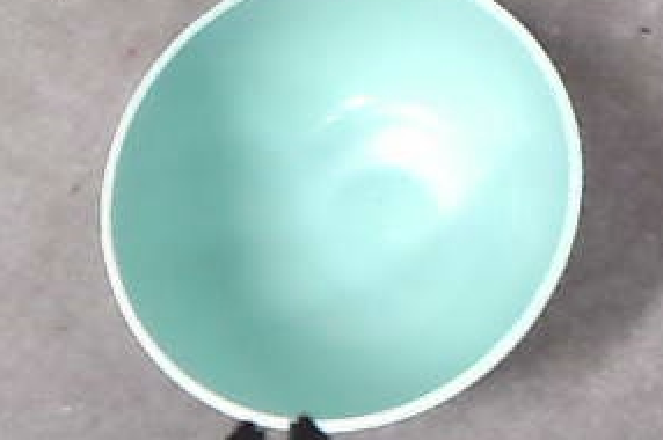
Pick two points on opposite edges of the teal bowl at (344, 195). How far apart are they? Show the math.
Physical span ~ 11.6 cm
Opposite edges: (103, 195), (580, 195)
Apparent span = 580 - 103 = 477 px
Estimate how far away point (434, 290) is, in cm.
28.1
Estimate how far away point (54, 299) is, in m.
0.332
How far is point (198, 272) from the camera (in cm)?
28.6
